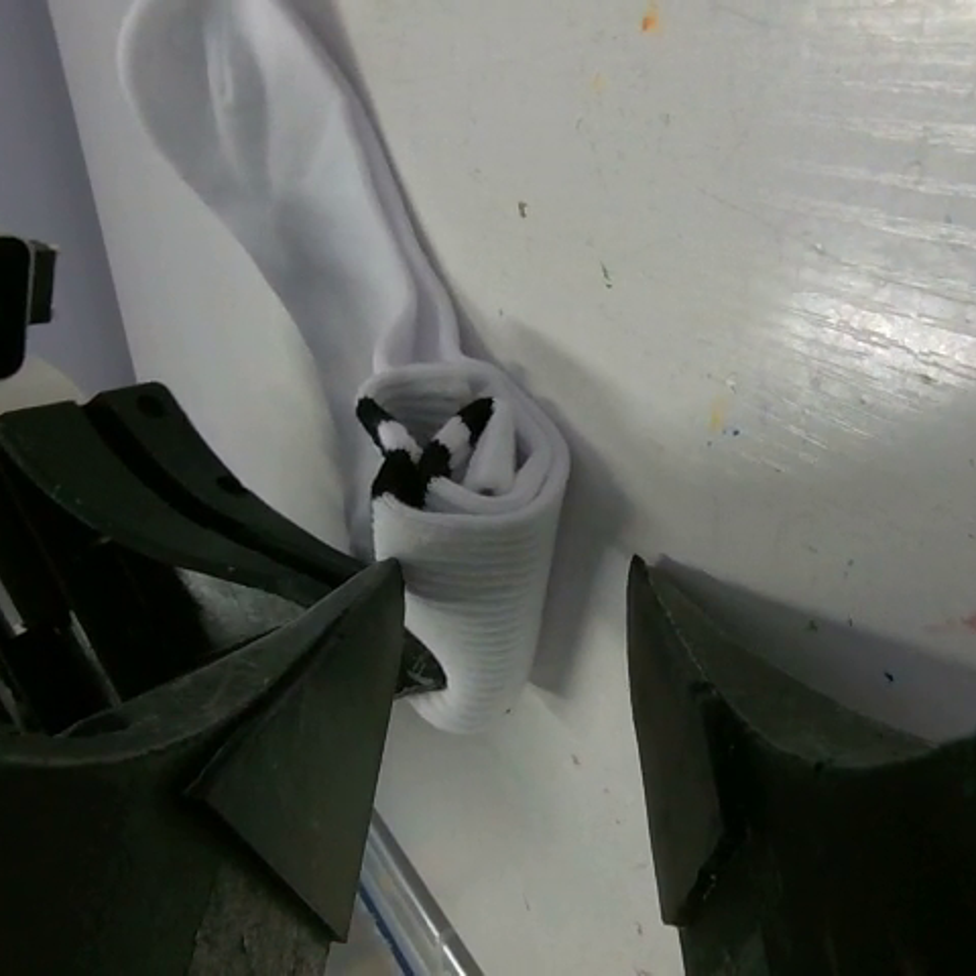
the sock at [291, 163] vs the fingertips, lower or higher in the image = higher
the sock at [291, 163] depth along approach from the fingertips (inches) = 4.4
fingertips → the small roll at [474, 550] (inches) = 0.4
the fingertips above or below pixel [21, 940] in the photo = above
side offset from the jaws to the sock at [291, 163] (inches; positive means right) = -2.3
